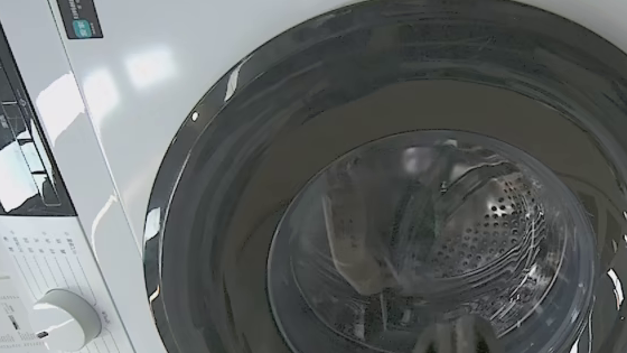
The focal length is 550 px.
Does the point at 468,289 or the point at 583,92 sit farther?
the point at 468,289

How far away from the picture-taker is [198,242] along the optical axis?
0.47m

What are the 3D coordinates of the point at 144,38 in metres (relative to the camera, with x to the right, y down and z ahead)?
(-0.113, -0.094, 0.436)

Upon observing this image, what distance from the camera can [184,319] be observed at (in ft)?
1.64

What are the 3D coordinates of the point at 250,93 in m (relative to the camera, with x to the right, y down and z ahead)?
(-0.040, -0.055, 0.411)

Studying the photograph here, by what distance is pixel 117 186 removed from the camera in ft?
1.61

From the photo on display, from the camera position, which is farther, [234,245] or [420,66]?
[234,245]

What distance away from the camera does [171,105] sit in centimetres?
45.3

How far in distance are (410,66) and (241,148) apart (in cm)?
13.7

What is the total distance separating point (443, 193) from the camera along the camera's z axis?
494 millimetres

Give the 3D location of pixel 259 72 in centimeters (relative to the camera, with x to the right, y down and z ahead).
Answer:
(-3.4, -6.9, 40.7)

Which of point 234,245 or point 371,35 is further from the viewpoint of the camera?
point 234,245

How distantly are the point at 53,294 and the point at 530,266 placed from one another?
0.44m

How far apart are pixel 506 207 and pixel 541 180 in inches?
2.03

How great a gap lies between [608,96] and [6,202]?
0.49m

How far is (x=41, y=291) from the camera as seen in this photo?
55.4cm

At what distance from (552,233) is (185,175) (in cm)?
31.6

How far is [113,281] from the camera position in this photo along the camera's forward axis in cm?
53.1

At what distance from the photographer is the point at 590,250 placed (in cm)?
45.2

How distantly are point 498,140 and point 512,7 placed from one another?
103 millimetres

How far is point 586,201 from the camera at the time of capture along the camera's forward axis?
1.409 ft
